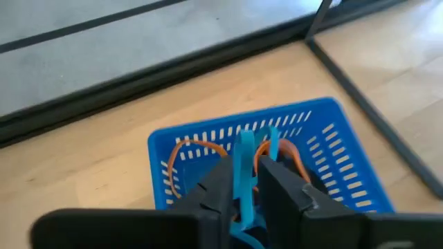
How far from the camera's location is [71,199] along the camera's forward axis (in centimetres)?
19.1

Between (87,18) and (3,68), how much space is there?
0.502 meters

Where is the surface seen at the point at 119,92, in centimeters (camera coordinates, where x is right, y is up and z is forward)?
(-10.4, 3.4, 22.3)

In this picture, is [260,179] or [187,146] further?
[187,146]

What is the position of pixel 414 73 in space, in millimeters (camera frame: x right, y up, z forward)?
(239, 67, 277)

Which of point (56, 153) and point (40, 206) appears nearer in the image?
point (40, 206)

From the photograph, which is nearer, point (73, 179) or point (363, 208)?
point (363, 208)

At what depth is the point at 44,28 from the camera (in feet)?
4.080

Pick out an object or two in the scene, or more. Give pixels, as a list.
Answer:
- blue band (244, 166)

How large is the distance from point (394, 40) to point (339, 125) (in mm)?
217

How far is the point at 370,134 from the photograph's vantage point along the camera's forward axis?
237mm

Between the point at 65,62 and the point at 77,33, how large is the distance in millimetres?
222

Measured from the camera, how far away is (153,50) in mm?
1272

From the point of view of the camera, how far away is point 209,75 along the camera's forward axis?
0.840 ft

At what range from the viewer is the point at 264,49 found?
0.898ft

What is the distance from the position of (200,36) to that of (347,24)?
114.8cm

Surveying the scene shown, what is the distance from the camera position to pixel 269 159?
0.329ft

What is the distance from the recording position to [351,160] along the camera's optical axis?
173mm
